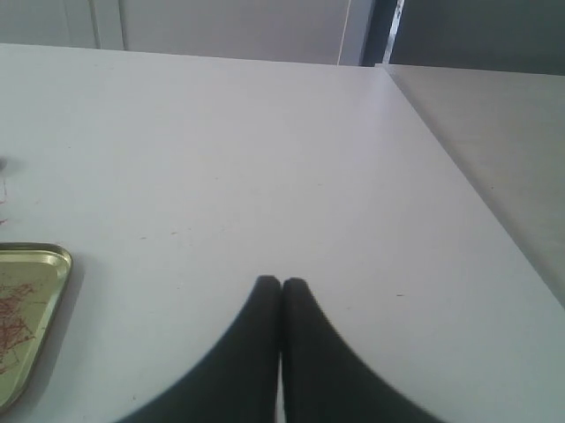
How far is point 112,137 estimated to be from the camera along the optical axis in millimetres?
490

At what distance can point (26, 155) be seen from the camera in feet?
1.47

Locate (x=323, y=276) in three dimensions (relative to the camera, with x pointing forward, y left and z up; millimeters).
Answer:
(349, -34, -68)

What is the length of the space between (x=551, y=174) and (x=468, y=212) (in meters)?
0.16

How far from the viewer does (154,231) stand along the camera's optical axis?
0.38m

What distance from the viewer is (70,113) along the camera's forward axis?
1.725 feet

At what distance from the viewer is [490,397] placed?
0.913 feet

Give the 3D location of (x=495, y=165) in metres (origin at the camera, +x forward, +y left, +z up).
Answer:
(0.524, -0.255, 0.032)

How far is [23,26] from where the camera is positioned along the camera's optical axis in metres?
0.83

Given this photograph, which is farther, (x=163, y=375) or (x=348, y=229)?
(x=348, y=229)

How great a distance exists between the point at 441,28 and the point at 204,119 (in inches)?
22.55

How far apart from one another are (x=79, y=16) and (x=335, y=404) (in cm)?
92.8

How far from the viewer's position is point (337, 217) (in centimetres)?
41.0

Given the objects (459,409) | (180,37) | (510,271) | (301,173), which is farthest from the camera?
(180,37)

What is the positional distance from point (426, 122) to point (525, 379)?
0.38 metres

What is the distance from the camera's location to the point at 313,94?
62.7 cm

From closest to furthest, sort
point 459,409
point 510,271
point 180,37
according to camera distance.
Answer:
1. point 459,409
2. point 510,271
3. point 180,37

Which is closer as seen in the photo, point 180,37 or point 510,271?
point 510,271

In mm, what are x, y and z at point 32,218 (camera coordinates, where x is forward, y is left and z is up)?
(377, 214, -22)

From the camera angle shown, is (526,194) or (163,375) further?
(526,194)

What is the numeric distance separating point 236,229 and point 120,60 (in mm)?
421

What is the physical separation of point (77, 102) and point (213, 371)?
555 mm

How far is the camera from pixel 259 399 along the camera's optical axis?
0.06 meters
